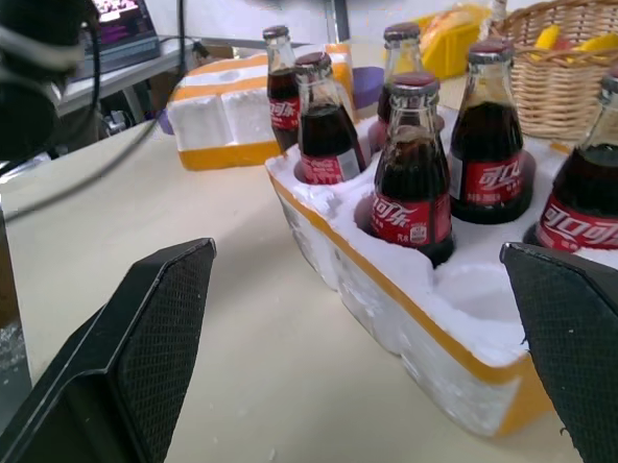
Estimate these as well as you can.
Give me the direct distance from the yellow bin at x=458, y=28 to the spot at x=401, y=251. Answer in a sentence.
The distance separating the yellow bin at x=458, y=28 and the spot at x=401, y=251 is roughly 53.6 cm.
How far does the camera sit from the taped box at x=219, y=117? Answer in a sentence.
The taped box at x=219, y=117 appears at a camera distance of 51.8 cm.
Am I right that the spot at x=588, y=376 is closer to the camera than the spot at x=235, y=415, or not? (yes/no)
yes
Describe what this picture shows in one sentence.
A gripper's two black jaws reach over a pale table toward glass bottles of cola standing in a white foam holder edged with orange tape, with a wicker basket and a laptop in the background.
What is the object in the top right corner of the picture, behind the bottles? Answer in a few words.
A wicker basket
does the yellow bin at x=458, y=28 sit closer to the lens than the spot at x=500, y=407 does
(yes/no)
no
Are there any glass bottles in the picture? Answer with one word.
Yes
